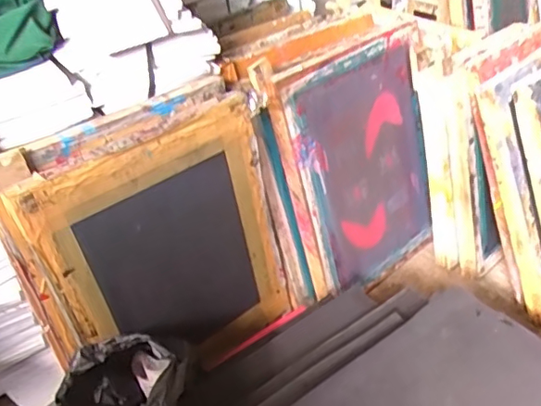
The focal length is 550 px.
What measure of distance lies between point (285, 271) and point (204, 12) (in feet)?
1.771

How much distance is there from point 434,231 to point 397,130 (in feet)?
0.713

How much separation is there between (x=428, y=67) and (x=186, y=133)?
0.468 m

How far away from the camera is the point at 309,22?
1.091 metres

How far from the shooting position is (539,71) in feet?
2.897

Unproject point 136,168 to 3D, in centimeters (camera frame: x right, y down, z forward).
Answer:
(-17.6, -4.6, 73.6)

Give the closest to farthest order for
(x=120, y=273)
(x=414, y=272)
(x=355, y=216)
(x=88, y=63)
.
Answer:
(x=88, y=63) → (x=120, y=273) → (x=355, y=216) → (x=414, y=272)

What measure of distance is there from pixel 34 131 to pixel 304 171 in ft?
1.328

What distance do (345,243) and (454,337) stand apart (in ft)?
0.894

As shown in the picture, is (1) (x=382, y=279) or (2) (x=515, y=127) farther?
(1) (x=382, y=279)

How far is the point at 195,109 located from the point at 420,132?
48.3 cm

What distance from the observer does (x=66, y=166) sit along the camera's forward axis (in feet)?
2.259

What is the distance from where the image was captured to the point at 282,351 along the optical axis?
2.746ft

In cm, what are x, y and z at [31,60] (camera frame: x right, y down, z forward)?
(-30.8, -18.4, 72.7)

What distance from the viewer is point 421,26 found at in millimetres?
1024

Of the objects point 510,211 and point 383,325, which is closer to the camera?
point 383,325

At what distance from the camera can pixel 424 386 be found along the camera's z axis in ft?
2.420

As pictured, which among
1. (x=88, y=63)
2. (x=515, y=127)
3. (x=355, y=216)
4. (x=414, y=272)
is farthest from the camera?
(x=414, y=272)

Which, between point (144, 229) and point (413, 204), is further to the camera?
point (413, 204)

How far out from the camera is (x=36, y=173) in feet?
2.207

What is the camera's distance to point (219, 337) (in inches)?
36.54

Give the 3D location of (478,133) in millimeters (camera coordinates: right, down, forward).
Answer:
(352, -117, 922)

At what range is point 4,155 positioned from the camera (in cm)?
66.2
